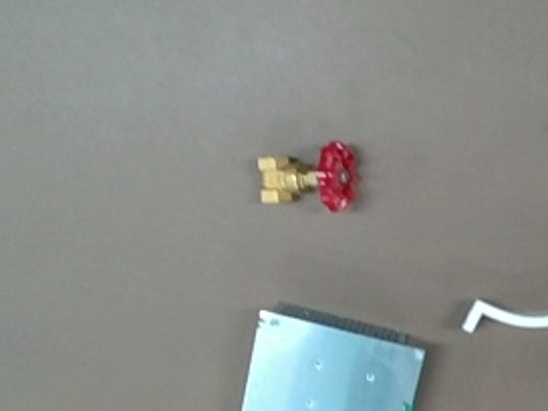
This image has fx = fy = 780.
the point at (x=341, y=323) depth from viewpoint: 62.2 centimetres
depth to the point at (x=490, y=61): 58.2 centimetres
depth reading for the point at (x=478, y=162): 59.1 centimetres
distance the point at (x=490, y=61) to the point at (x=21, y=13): 36.4 centimetres
